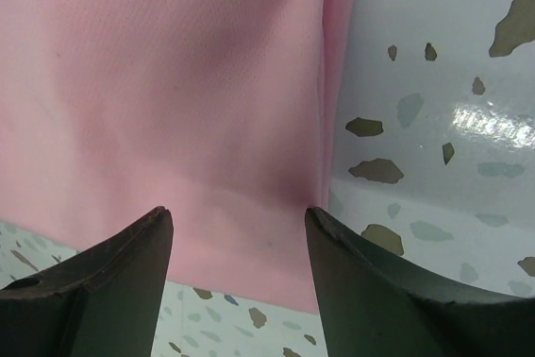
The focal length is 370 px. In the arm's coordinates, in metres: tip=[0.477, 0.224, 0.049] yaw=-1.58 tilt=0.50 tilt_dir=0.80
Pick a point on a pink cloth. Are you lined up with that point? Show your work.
Pink cloth: at (137, 73)
Going straight down, the gripper lands at: (253, 188)
Error right in the image ≈ -0.048 m
Error up in the image ≈ 0.049 m
Image right, in the arm's axes = (cos(yaw), sin(yaw)) = (cos(-1.58), sin(-1.58)) = (-0.009, -1.000)
Image up, in the arm's axes = (-sin(yaw), cos(yaw)) = (1.000, -0.009)
Move = error right × image right + error up × image up = -0.048 × (-0.009, -1.000) + 0.049 × (1.000, -0.009) = (0.049, 0.048) m
Goal = tip + move = (0.477, 0.224) + (0.049, 0.048) = (0.526, 0.272) m
Distance to move = √(0.049² + 0.048²) = 0.069 m
Lined up (within 0.02 m)? 0.069 ≥ 0.02, so no
